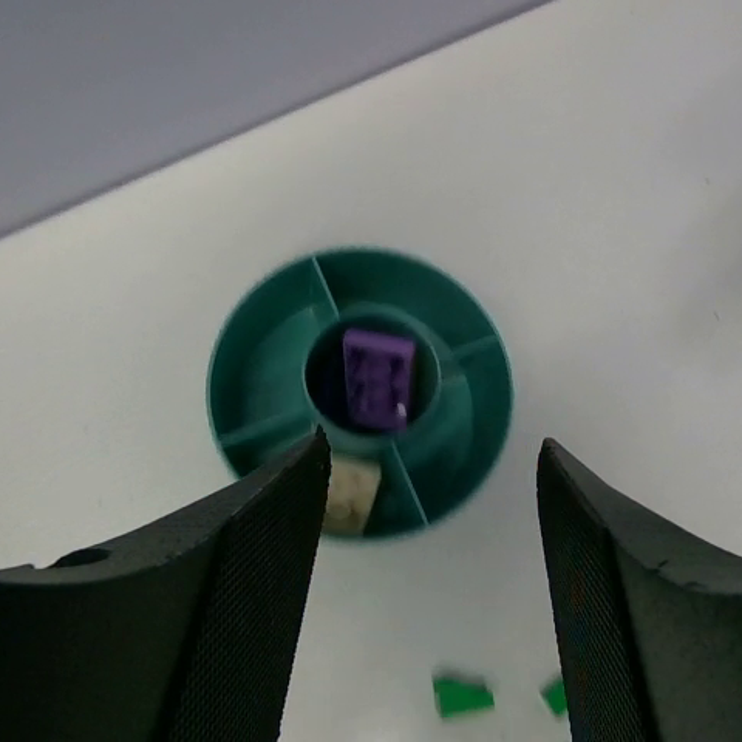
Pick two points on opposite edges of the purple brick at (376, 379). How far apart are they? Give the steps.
Actual size: about 2.9 cm
Opposite edges: (346, 377), (409, 383)
Size in pixels = sqrt((409 - 346)^2 + (383 - 377)^2) = 63 px
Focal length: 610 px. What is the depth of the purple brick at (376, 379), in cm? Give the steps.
Depth = focal length * actual size / size in pixels = 610 * 2.9 / 63 = 28.1 cm
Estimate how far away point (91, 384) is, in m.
0.340
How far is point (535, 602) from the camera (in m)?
0.370
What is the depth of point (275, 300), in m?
0.316
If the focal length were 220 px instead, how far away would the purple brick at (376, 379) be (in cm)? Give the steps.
Depth = focal length * actual size / size in pixels = 220 * 2.9 / 63 = 10.1 cm
